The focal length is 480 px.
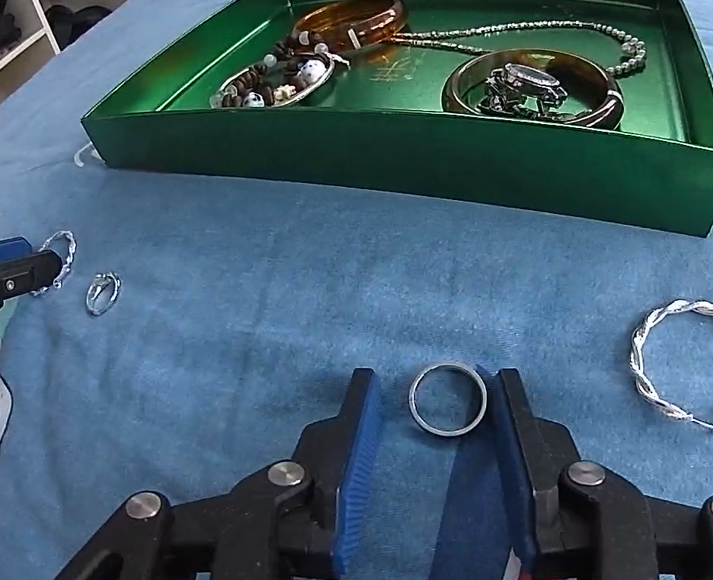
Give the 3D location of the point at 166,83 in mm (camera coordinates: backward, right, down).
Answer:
(-269, -126, -127)

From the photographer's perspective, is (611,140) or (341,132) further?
(341,132)

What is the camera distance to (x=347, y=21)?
0.280m

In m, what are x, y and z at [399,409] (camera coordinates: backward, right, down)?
(-0.120, 0.010, 0.031)

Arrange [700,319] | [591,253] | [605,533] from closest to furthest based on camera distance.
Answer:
[605,533] < [700,319] < [591,253]

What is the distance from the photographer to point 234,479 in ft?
0.396

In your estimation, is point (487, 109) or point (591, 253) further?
point (487, 109)

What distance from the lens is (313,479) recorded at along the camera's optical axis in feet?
0.265

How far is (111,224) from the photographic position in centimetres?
21.2

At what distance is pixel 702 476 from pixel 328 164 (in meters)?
0.156

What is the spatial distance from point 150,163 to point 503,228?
0.586 feet

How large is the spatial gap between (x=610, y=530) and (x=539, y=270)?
0.088 meters

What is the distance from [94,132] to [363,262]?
0.603ft

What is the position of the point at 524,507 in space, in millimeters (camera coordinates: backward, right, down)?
(-72, 27, 38)

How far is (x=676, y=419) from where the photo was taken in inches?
3.76

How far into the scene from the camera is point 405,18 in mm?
255

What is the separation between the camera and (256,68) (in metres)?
0.248

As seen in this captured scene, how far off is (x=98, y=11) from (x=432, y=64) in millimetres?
1603

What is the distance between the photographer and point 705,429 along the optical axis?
9.2cm

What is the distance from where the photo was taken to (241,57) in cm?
29.6

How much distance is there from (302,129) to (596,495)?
14.6 cm

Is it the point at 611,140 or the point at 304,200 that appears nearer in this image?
the point at 611,140

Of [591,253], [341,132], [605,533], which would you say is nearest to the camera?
[605,533]
